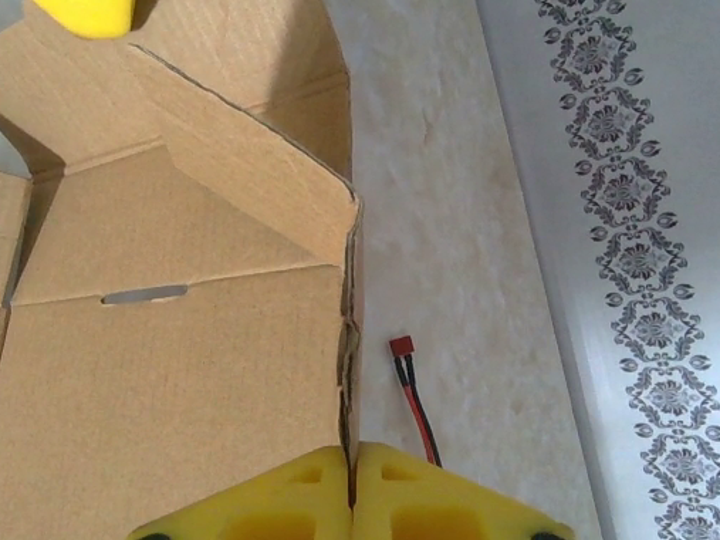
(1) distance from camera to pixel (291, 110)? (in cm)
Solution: approximately 15.6 cm
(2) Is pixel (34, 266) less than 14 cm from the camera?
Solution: nope
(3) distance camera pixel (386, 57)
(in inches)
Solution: approximately 15.7 in
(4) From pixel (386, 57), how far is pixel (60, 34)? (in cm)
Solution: approximately 27.0 cm
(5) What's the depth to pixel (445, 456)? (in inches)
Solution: approximately 14.8 in
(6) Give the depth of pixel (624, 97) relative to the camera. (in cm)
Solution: approximately 46.3 cm
